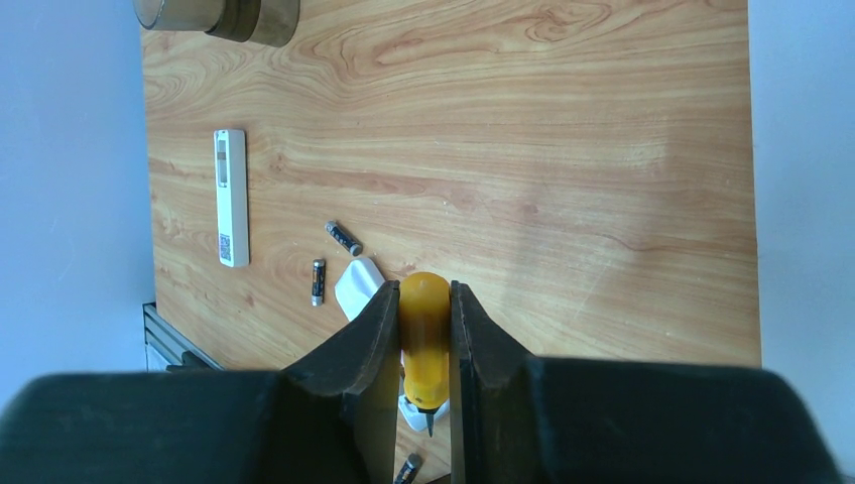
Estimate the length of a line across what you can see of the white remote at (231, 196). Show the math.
Actual size: about 14.7 cm
Edges: (229, 129), (234, 266)
Size in pixels = sqrt((234 - 229)^2 + (266 - 129)^2) = 137 px
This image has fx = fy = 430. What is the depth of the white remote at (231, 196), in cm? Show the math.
Distance from the camera = focal length * actual size / size in pixels = 430 * 14.7 / 137 = 46.1 cm
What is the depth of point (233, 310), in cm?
53.3
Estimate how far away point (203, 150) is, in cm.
54.9
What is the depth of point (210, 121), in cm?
52.5
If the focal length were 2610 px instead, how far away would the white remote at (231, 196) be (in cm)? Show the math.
Distance from the camera = focal length * actual size / size in pixels = 2610 * 14.7 / 137 = 280.1 cm
